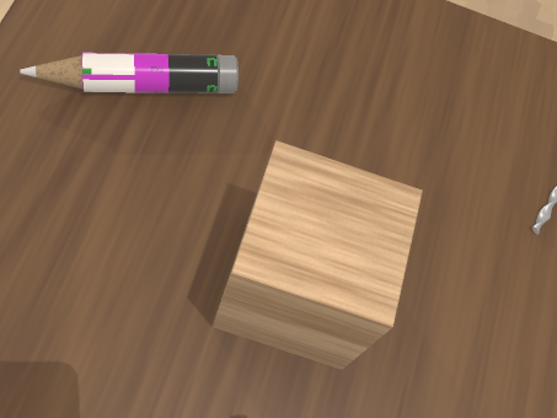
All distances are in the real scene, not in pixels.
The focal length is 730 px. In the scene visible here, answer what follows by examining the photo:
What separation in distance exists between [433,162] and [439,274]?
2.09 inches

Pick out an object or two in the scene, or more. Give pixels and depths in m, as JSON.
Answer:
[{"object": "marker", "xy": [143, 73], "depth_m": 0.302}, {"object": "block", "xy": [320, 258], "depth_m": 0.229}]

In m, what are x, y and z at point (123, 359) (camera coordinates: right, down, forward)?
(-0.057, 0.055, 0.267)

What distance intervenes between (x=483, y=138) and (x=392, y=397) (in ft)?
0.427

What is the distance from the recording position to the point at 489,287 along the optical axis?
306mm

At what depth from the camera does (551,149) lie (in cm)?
34.1

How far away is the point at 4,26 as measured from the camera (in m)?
0.317

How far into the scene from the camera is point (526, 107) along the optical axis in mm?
349

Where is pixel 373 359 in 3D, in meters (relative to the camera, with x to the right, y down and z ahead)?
(0.037, 0.059, 0.284)

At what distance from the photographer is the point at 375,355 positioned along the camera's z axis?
28.5 centimetres

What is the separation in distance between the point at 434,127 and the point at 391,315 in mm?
135

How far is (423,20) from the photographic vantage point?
360 mm

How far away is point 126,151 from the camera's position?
0.302 meters

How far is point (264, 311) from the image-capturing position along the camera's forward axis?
0.245 m
